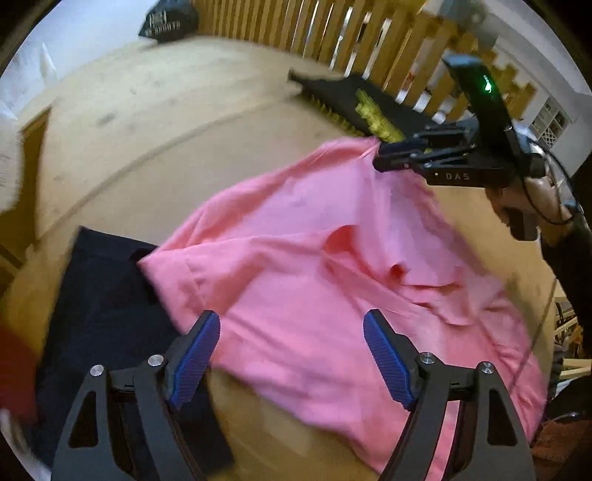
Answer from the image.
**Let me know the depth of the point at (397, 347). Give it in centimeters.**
Approx. 7.9 cm.

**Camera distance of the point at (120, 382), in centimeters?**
Approx. 5.5 cm.

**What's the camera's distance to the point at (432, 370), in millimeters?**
Approx. 63 mm.

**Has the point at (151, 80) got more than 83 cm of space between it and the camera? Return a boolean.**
False

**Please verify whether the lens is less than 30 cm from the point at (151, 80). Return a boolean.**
False

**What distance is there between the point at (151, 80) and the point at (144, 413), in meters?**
Approx. 0.812 m.

